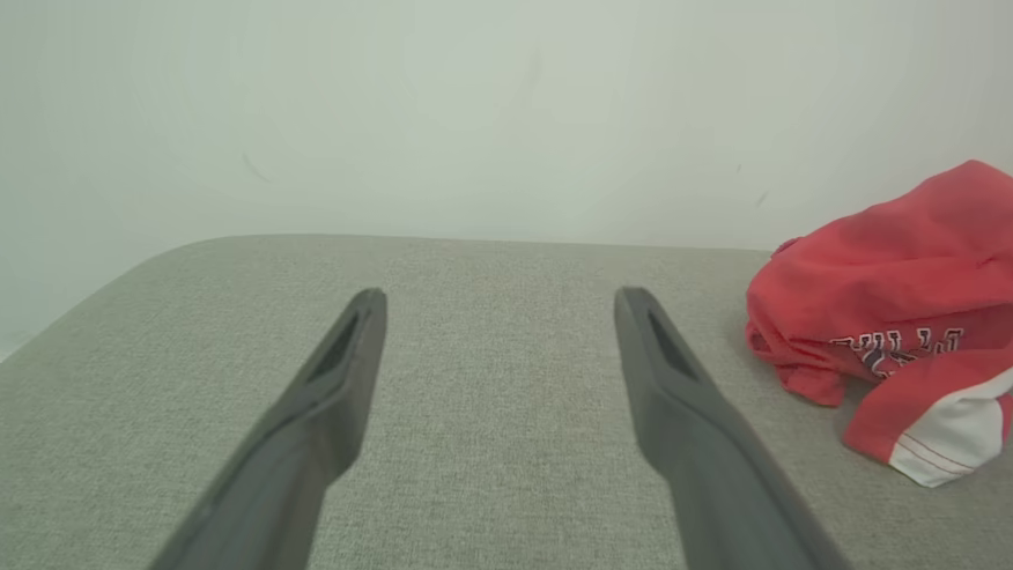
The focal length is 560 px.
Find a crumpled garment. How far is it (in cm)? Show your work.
Location: (921, 243)
Endpoints: (850, 215), (1011, 417)
Apparent size = √((1011 − 850)² + (417 − 215)²) = 258 px
True size ≈ 11.7 cm
Distance from the camera = focal length × true size ÷ apparent size = 560 × 11.7 ÷ 258 = 25.4 cm
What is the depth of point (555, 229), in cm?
65.6
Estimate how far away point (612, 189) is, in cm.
63.5
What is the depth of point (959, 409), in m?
0.237
